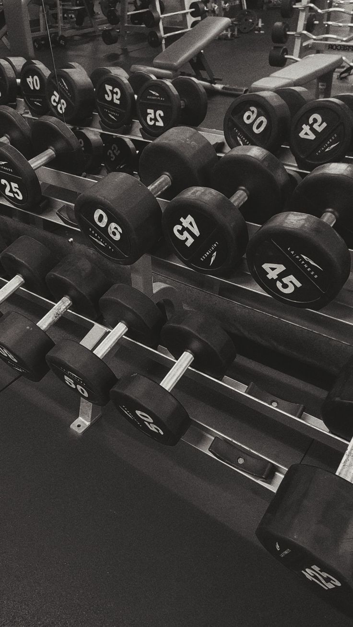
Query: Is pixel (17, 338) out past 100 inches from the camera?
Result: No.
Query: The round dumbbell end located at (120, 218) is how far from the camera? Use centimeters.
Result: The camera is 124.2 centimeters from the round dumbbell end located at (120, 218).
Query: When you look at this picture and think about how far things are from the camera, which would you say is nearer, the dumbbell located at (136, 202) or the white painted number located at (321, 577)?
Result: the white painted number
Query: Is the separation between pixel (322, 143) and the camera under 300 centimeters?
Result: Yes.
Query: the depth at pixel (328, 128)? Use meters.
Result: It's 1.480 meters away.
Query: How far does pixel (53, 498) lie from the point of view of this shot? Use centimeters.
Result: Its depth is about 139.8 centimeters.
